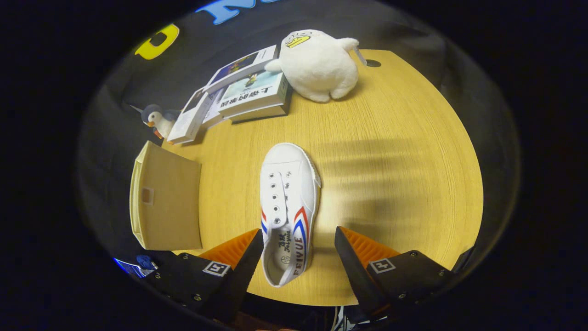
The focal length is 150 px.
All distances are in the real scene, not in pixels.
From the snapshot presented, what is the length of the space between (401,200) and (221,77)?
1.824 ft

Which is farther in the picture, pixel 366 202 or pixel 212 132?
pixel 212 132

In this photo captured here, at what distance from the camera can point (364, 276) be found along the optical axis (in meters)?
0.060

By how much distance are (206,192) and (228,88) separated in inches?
12.67

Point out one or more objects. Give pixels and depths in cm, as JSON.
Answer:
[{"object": "desk", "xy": [390, 138], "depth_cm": 21.8}, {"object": "white shoe", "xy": [287, 207], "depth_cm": 19.8}]

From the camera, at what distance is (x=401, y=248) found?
0.503 ft

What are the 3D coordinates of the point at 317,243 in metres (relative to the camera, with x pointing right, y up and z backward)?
(0.029, -0.125, -0.204)

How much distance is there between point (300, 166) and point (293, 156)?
0.86 inches

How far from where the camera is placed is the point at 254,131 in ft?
1.090

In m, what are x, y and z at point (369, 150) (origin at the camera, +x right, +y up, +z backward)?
(0.115, 0.040, -0.225)

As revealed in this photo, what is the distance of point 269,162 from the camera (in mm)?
232

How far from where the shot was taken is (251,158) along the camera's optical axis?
307mm

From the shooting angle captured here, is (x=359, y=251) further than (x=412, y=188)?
No

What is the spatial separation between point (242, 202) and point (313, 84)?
0.295 meters

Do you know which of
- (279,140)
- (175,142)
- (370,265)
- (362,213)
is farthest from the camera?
(175,142)

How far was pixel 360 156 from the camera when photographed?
0.745 ft

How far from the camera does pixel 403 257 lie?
6.4 cm

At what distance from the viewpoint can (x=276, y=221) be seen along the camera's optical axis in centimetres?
19.4
